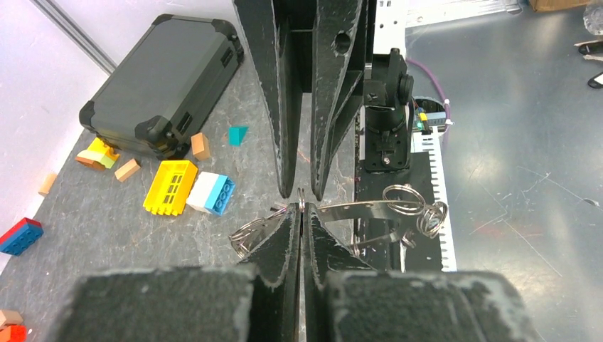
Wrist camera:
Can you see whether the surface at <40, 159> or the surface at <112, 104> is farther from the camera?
The surface at <40, 159>.
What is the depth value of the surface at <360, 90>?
~7.6 inches.
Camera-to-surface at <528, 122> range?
~18.4 inches.
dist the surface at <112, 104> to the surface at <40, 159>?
~11.4 inches.
